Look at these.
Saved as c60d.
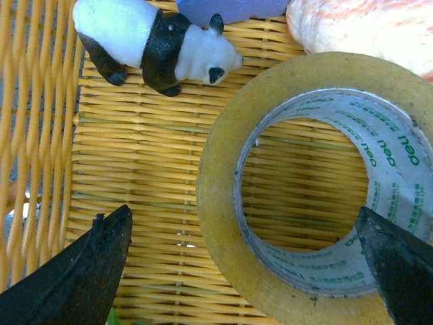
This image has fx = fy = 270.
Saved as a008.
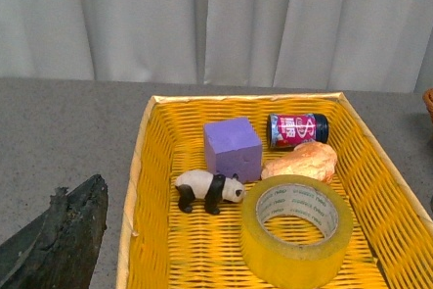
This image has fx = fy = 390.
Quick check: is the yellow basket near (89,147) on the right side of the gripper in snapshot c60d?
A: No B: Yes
A
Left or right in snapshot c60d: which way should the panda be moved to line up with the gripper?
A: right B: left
A
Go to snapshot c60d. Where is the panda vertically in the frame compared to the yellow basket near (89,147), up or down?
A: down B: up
B
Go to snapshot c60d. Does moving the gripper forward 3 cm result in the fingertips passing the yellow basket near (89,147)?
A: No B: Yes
A
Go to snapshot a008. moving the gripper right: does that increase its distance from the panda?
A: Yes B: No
A
